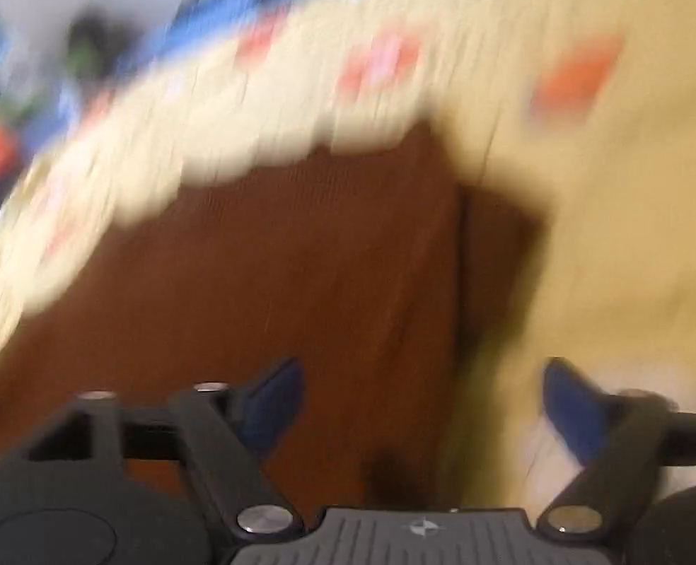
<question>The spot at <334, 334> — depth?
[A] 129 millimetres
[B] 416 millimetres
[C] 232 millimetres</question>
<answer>C</answer>
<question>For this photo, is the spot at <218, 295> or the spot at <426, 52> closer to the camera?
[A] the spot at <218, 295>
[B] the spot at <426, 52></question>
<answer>A</answer>
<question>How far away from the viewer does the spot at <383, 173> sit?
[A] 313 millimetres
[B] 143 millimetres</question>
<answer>A</answer>
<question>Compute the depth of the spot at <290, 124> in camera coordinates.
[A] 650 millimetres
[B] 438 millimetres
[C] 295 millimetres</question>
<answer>B</answer>
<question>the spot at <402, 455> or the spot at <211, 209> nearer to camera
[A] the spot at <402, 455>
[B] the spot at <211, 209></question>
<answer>A</answer>
